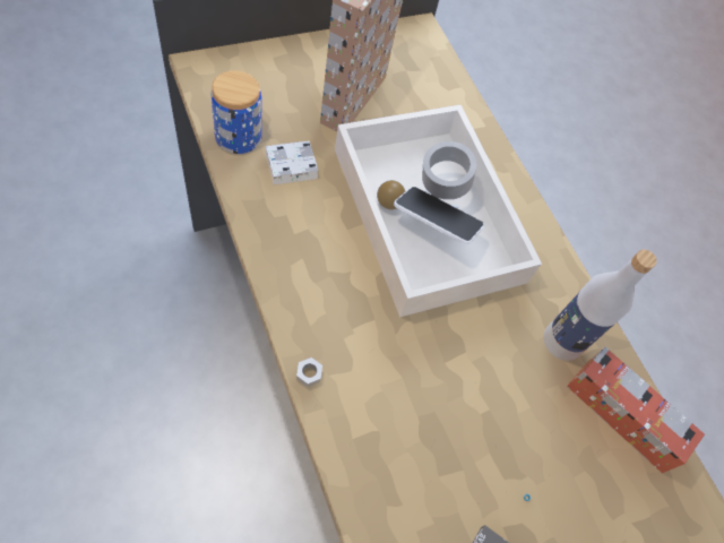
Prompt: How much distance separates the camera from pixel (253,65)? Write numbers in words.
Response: One hundred forty centimetres.

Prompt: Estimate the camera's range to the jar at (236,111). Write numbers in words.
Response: One hundred eighteen centimetres.

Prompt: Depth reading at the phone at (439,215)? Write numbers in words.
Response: One hundred nineteen centimetres.

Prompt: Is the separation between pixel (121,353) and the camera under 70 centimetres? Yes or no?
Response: No.

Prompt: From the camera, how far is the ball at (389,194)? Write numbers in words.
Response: One hundred twenty-two centimetres.

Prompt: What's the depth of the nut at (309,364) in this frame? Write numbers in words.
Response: One hundred eight centimetres.

